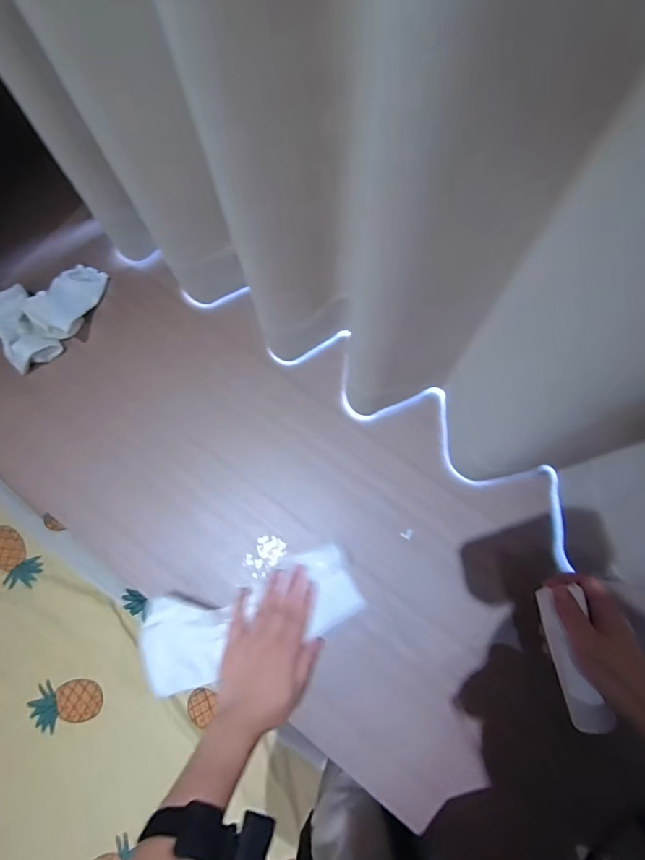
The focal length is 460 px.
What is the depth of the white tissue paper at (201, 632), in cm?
50.5
